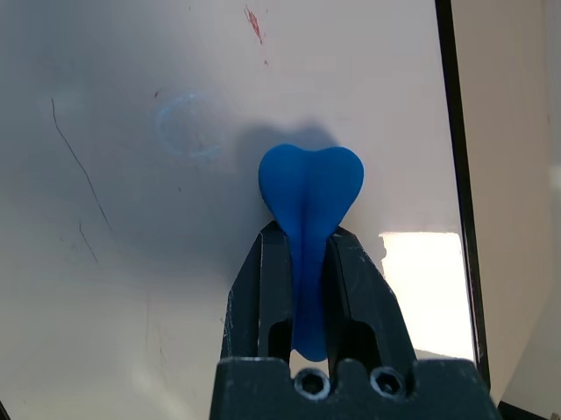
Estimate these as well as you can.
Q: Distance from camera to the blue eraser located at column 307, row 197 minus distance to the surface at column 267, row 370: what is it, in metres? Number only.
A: 0.046
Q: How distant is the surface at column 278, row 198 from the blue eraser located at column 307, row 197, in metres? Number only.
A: 0.009
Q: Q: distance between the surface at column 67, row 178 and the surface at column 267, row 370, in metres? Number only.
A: 0.093
